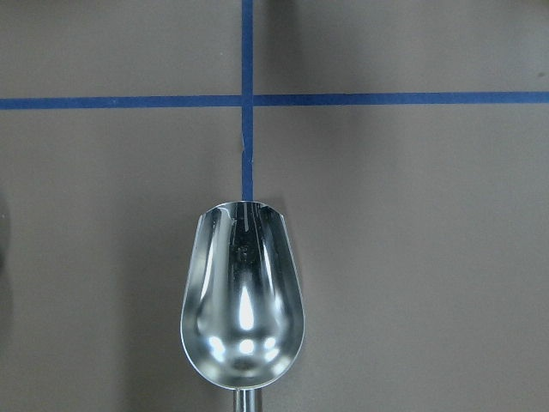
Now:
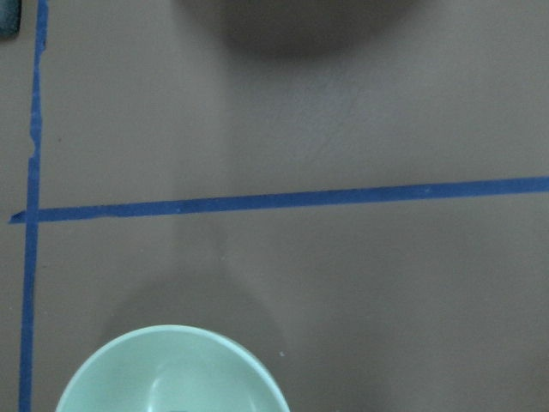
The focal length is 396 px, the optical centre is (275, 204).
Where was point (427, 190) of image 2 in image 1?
[114, 101]
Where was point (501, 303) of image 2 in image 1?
[157, 184]
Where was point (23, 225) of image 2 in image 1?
out of view
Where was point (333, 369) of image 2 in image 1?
[38, 227]
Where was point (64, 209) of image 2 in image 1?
out of view
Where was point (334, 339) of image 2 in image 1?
[40, 206]
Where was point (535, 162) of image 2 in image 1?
[191, 85]
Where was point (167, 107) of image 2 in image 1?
out of view
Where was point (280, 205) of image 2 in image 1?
[6, 107]
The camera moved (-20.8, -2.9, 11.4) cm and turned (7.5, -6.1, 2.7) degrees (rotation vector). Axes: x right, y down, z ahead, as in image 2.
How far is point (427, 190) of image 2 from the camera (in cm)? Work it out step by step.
Match in image 1: (114, 101)
Lens distortion: small
With the camera's turn undone = (114, 101) rotated by (-7.5, 6.1, -2.7) degrees = (161, 164)
Disparity in x = 161 - 427 = -266 px
Pixels from centre = 161 - 275 = -114 px
Depth = (focal length × move right - pixels from centre × move ahead) / disparity = (396 × (-20.8) - (-114) × 11.4) / (-266) = (-8236.8 - (-1299.6)) / (-266) = -6937.2 / (-266) = 26.1 cm
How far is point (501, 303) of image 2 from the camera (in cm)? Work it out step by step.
Match in image 1: (157, 184)
Lens distortion: small
With the camera's turn undone = (157, 184) rotated by (-7.5, 6.1, -2.7) degrees = (202, 240)
Disparity in x = 202 - 501 = -299 px
Pixels from centre = 202 - 275 = -73 px
Depth = (focal length × move right - pixels from centre × move ahead) / disparity = (396 × (-20.8) - (-73) × 11.4) / (-299) = (-8236.8 - (-832.2)) / (-299) = -7404.6 / (-299) = 24.8 cm
